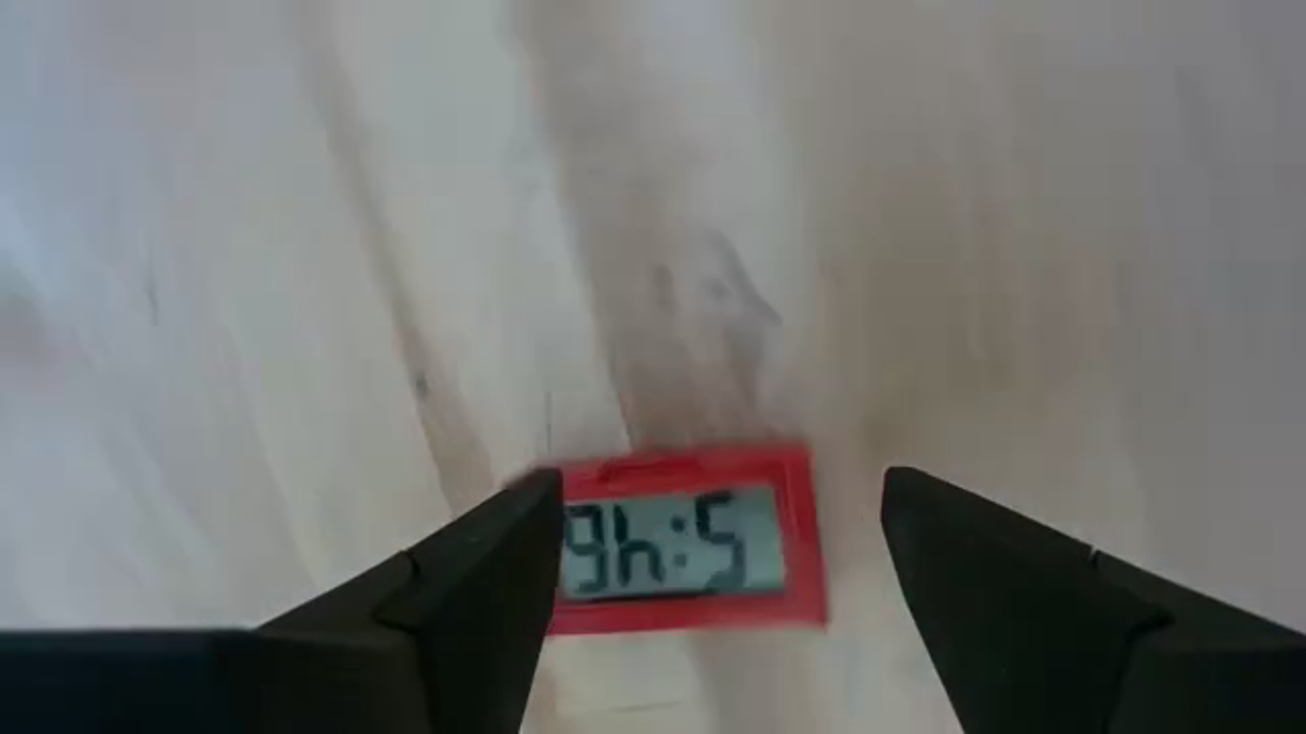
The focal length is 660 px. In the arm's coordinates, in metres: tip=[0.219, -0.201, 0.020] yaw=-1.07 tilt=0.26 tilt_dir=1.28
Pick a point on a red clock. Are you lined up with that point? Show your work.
Red clock: at (684, 541)
Where the gripper would land: (731, 446)
Error right in the image ≈ -0.010 m
Error up in the image ≈ -0.020 m
Image right, in the arm's axes = (cos(yaw), sin(yaw)) = (cos(-1.07), sin(-1.07)) = (0.480, -0.877)
Image up, in the arm's axes = (-sin(yaw), cos(yaw)) = (0.877, 0.480)
Move = error right × image right + error up × image up = -0.010 × (0.480, -0.877) + (-0.020) × (0.877, 0.480) = (-0.022, -0.001) m
New position = tip + move = (0.219, -0.201) + (-0.022, -0.001) = (0.197, -0.202) m
Distance to move = √((-0.022)² + (-0.001)²) = 0.022 m
Lined up (within 0.02 m)? 0.022 ≥ 0.02, so no
